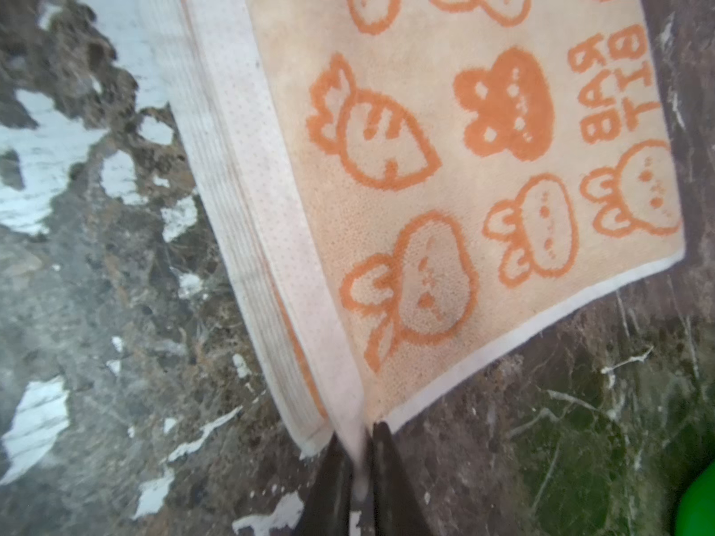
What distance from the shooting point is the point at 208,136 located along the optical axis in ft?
0.330

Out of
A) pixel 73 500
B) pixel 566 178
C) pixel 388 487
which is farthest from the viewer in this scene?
pixel 566 178

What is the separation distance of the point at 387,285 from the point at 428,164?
2.02 inches

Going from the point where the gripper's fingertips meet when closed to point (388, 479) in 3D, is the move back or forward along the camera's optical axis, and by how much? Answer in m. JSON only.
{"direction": "back", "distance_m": 0.025}

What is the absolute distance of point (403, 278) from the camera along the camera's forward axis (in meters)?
0.123

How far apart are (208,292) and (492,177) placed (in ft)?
0.418

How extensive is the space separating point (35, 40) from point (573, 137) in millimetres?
219

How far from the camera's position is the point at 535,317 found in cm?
15.2

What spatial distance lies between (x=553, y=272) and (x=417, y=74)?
0.112 meters

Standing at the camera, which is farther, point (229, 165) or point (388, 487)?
point (229, 165)

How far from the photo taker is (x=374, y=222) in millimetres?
118

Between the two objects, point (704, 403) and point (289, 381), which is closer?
point (289, 381)

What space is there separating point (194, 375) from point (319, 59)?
0.369 feet

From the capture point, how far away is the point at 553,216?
0.503 feet

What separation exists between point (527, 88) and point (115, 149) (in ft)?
0.571

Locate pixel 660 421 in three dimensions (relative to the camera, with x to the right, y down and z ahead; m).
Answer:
(0.206, 0.097, 0.202)

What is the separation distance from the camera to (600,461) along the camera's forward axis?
0.179 meters

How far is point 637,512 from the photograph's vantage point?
192mm

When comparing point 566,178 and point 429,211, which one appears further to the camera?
point 566,178

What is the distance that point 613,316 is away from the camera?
0.600 feet

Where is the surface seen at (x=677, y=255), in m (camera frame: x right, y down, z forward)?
(0.210, -0.008, 0.195)

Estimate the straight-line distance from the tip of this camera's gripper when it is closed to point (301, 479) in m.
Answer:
0.037

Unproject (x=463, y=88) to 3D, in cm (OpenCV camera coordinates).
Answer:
(4.7, -7.5, 13.3)

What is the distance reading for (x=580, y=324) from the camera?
0.563ft

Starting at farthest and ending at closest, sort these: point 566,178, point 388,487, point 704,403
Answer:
point 704,403 > point 566,178 > point 388,487

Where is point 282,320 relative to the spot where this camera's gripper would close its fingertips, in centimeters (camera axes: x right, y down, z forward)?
(-2.7, -3.3, 1.3)

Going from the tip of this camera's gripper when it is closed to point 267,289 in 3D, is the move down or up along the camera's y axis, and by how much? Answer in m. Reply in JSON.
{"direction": "up", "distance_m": 0.043}
